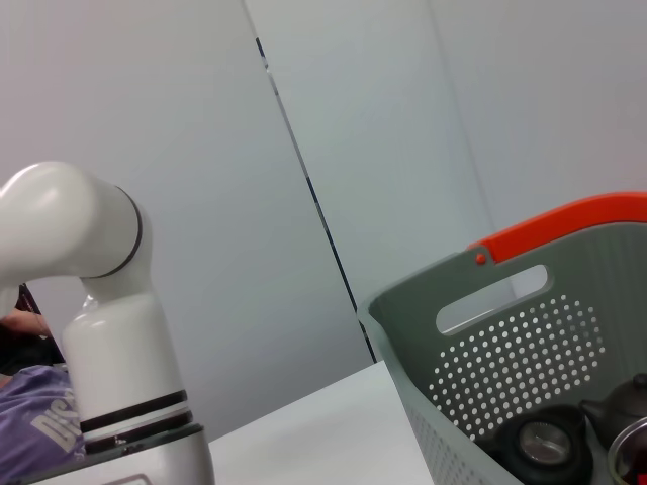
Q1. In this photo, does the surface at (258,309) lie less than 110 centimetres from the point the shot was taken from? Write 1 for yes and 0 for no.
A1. 1

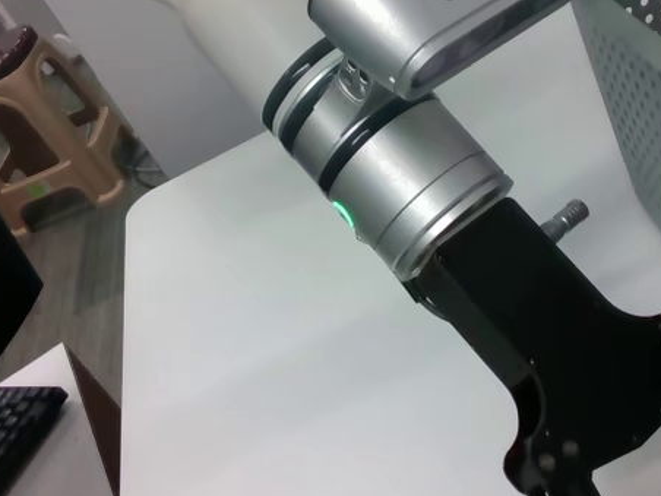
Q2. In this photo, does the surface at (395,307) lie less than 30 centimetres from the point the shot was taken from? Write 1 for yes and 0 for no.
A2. 0

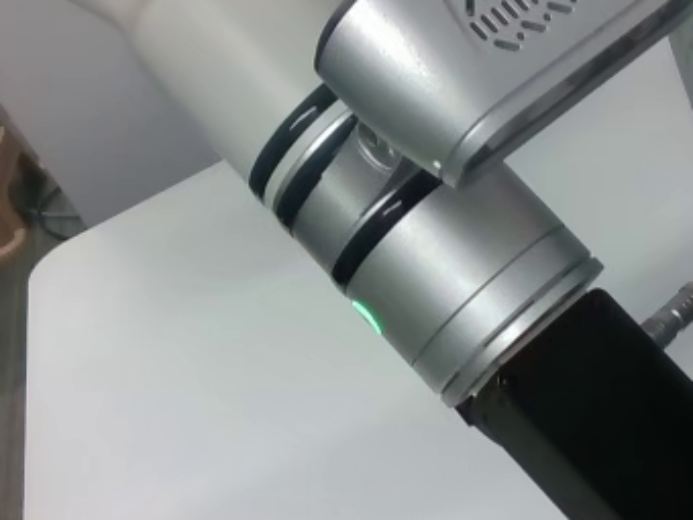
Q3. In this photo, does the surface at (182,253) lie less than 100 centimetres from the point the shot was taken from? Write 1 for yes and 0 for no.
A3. 1

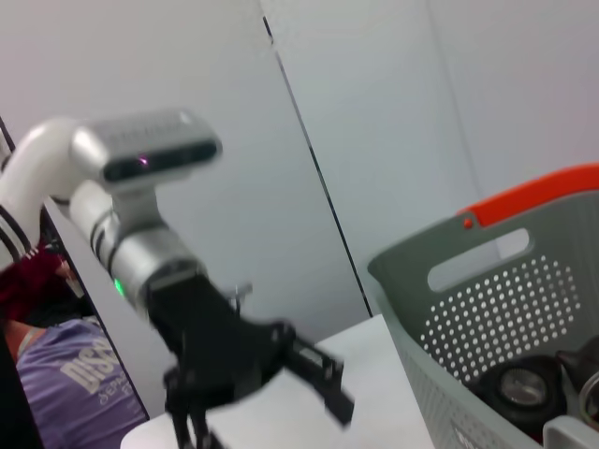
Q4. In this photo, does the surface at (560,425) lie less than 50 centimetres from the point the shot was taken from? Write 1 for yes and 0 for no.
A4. 1

